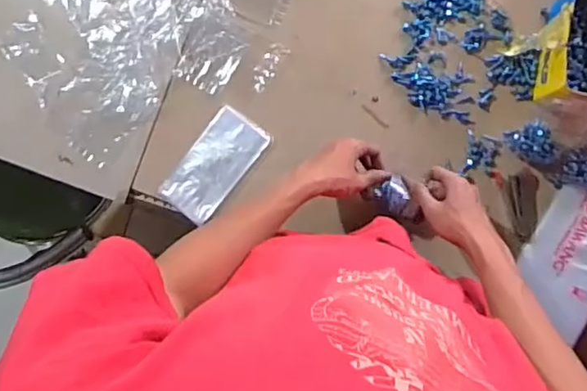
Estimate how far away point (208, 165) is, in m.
0.81
